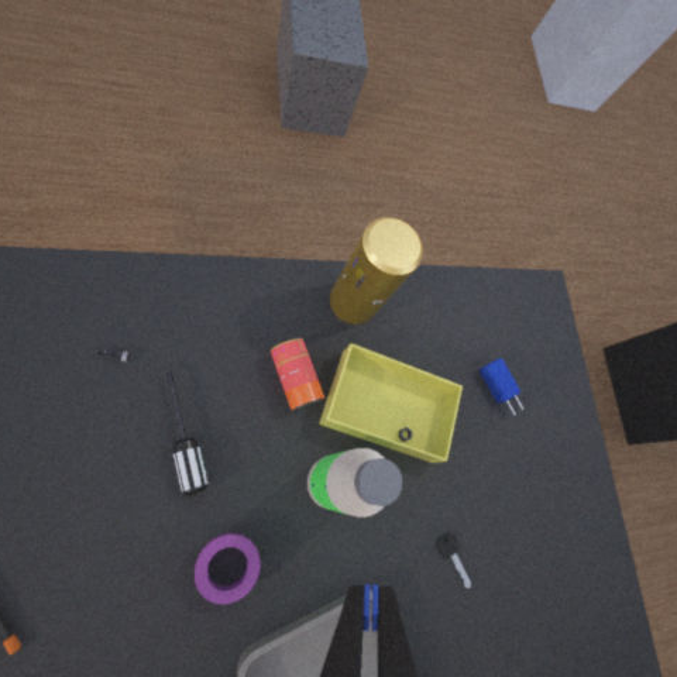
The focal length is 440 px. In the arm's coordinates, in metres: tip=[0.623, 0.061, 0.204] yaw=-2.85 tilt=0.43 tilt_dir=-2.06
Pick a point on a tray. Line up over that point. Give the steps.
Tray: pixel (392, 404)
Spot straight below the gripper: (273, 516)
Offset right in the image ≈ 0.113 m
Offset up in the image ≈ 0.110 m
Image right, in the arm's axes = (cos(yaw), sin(yaw)) = (cos(-2.85), sin(-2.85)) = (-0.958, -0.287)
Image up, in the arm's axes = (-sin(yaw), cos(yaw)) = (0.287, -0.958)
Move = offset right * image right + offset up * image up = 0.113 * (-0.958, -0.287) + 0.110 * (0.287, -0.958) = (-0.077, -0.138) m
Target = tip + move = (0.623, 0.061) + (-0.077, -0.138) = (0.546, -0.077) m
Distance to move = sqrt((-0.077)^2 + (-0.138)^2) = 0.158 m
Lined up before moving (within 0.02 m)? 0.158 >= 0.02, so no
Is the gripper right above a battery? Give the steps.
Battery: pixel (296, 374)
Spot straight below the gripper: (273, 516)
Offset right in the image ≈ 0.007 m
Offset up in the image ≈ 0.125 m
Image right, in the arm's axes = (cos(yaw), sin(yaw)) = (cos(-2.85), sin(-2.85)) = (-0.958, -0.287)
Image up, in the arm's axes = (-sin(yaw), cos(yaw)) = (0.287, -0.958)
Move = offset right * image right + offset up * image up = 0.007 * (-0.958, -0.287) + 0.125 * (0.287, -0.958) = (0.029, -0.122) m
Target = tip + move = (0.623, 0.061) + (0.029, -0.122) = (0.652, -0.061) m
Distance to move = sqrt(0.029^2 + (-0.122)^2) = 0.125 m
Lined up (within 0.02 m)? 0.125 >= 0.02, so no
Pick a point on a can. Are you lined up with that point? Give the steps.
Can: pixel (375, 270)
Spot straight below the gripper: (273, 516)
Offset right in the image ≈ 0.053 m
Offset up in the image ≈ 0.196 m
Image right, in the arm's axes = (cos(yaw), sin(yaw)) = (cos(-2.85), sin(-2.85)) = (-0.958, -0.287)
Image up, in the arm's axes = (-sin(yaw), cos(yaw)) = (0.287, -0.958)
Move = offset right * image right + offset up * image up = 0.053 * (-0.958, -0.287) + 0.196 * (0.287, -0.958) = (0.005, -0.203) m
Target = tip + move = (0.623, 0.061) + (0.005, -0.203) = (0.628, -0.142) m
Distance to move = sqrt(0.005^2 + (-0.203)^2) = 0.203 m
Lined up (within 0.02 m)? 0.203 >= 0.02, so no
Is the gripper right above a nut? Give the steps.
Nut: pixel (409, 433)
Spot straight below the gripper: (273, 516)
Offset right in the image ≈ 0.130 m
Offset up in the image ≈ 0.080 m
Image right, in the arm's axes = (cos(yaw), sin(yaw)) = (cos(-2.85), sin(-2.85)) = (-0.958, -0.287)
Image up, in the arm's axes = (-sin(yaw), cos(yaw)) = (0.287, -0.958)
Move = offset right * image right + offset up * image up = 0.130 * (-0.958, -0.287) + 0.080 * (0.287, -0.958) = (-0.102, -0.114) m
Target = tip + move = (0.623, 0.061) + (-0.102, -0.114) = (0.521, -0.053) m
Distance to move = sqrt((-0.102)^2 + (-0.114)^2) = 0.153 m
Lined up (within 0.02 m)? 0.153 >= 0.02, so no
